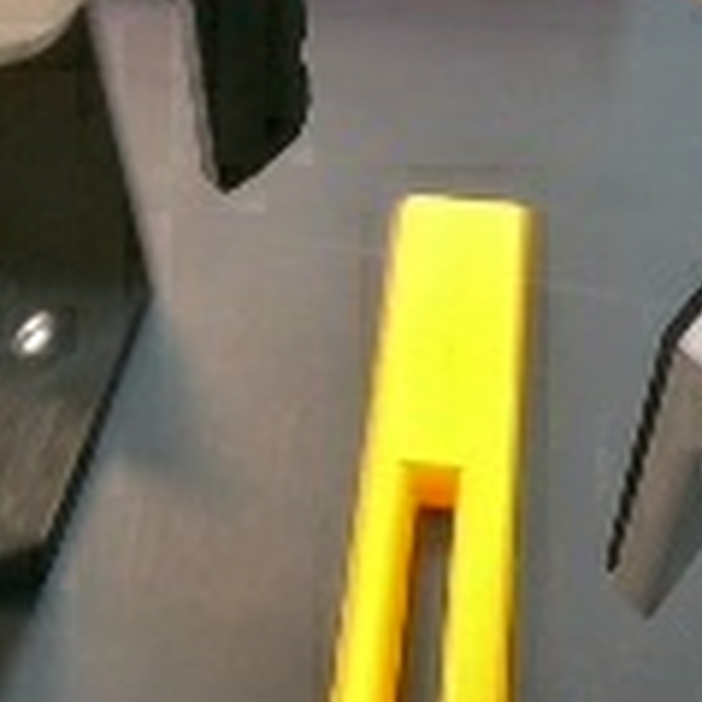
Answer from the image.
Identify whichever of pixel (581, 616) and pixel (551, 368) lies farther from the camera.
pixel (551, 368)
Find the distance between pixel (185, 439) and the camera. Round it.
26 cm
is pixel (233, 557) more distant from the lens than pixel (610, 156)
no
Can you measure pixel (657, 221) to pixel (581, 616)? Round it.
11 cm
